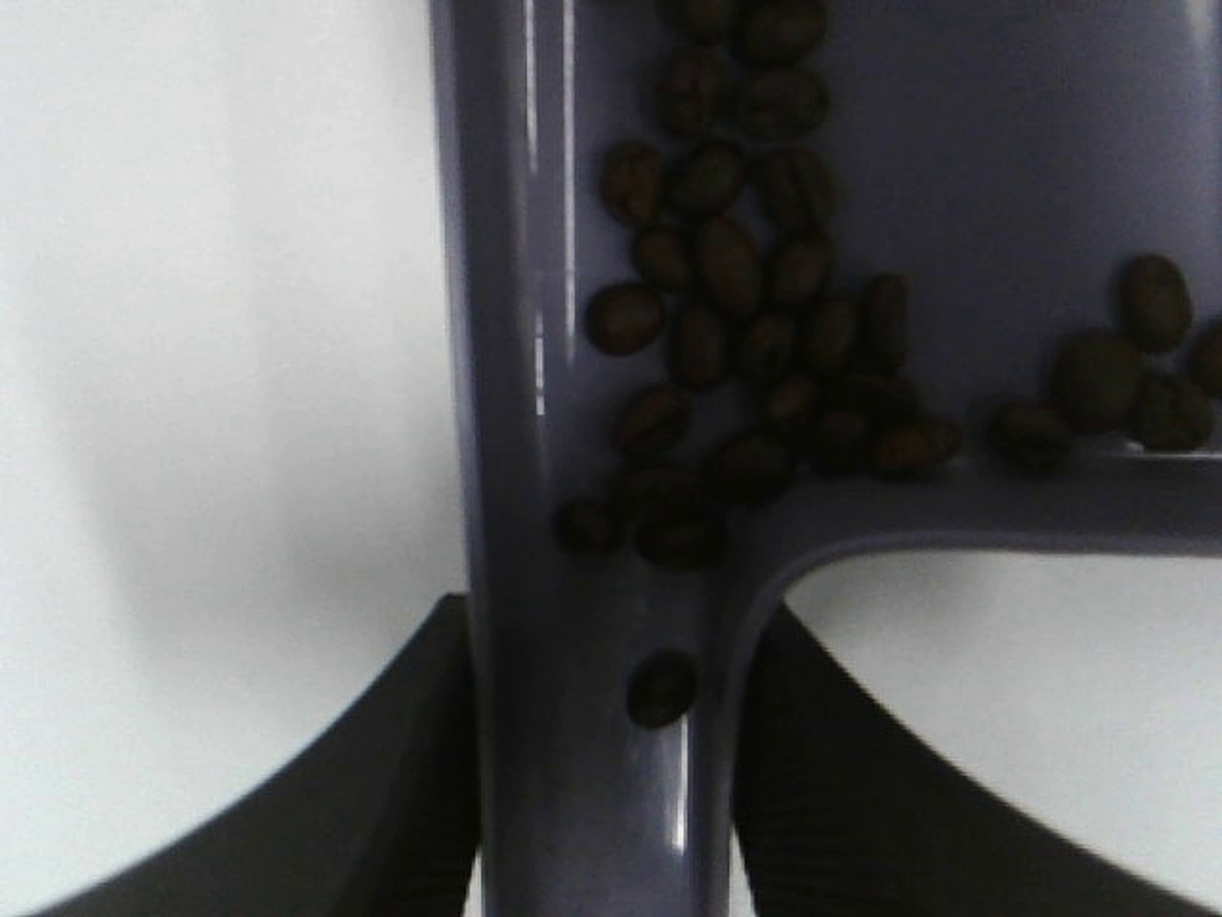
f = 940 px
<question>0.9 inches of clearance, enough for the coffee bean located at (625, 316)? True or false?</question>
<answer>True</answer>
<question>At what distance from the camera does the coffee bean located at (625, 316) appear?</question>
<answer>The range from the camera to the coffee bean located at (625, 316) is 0.124 metres.</answer>
